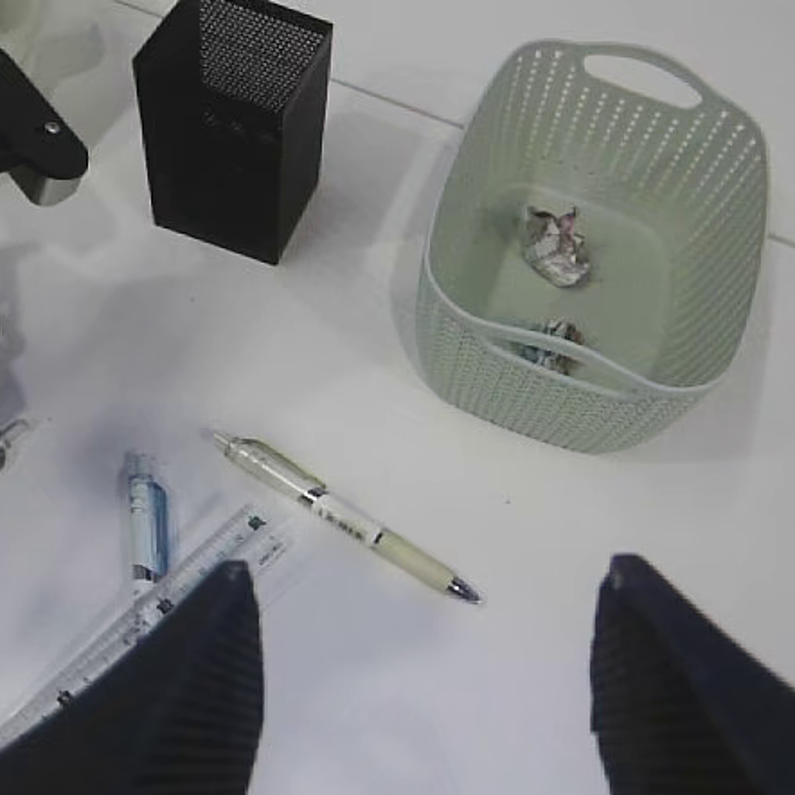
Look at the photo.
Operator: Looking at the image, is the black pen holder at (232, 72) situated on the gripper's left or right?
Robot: left
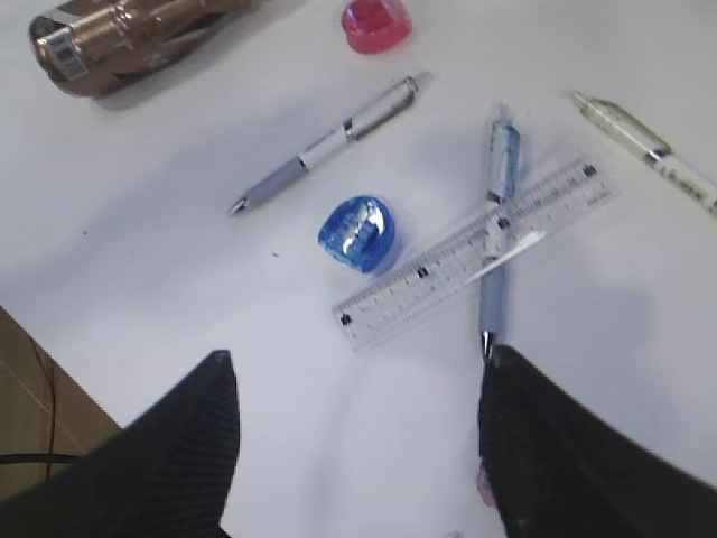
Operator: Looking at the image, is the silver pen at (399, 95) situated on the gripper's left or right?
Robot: right
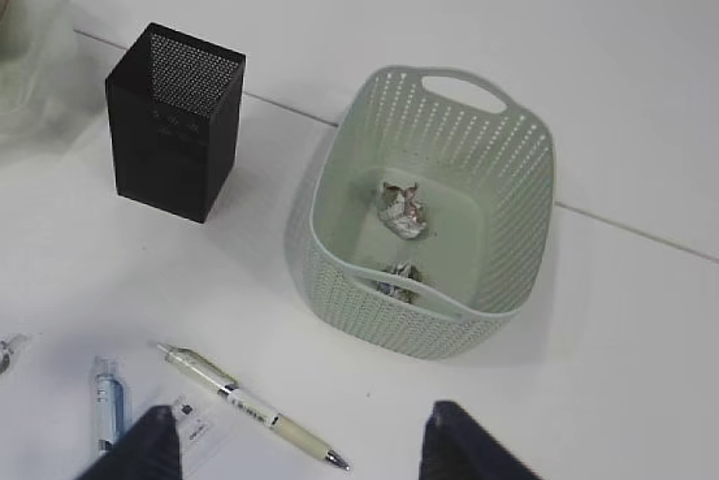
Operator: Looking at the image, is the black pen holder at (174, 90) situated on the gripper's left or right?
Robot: left
